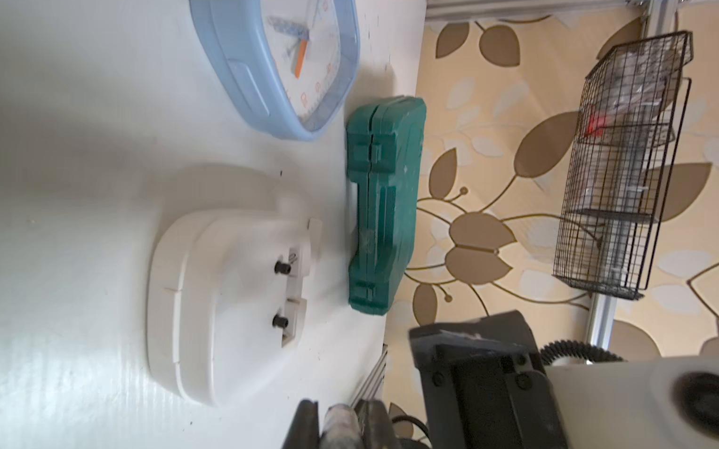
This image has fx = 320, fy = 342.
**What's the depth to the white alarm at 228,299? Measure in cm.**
~13.2 cm.

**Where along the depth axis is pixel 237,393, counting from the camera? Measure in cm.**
~14.5 cm.

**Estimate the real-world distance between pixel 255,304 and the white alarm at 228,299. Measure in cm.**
~2.1 cm.

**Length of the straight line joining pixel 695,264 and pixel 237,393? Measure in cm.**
~79.1 cm.

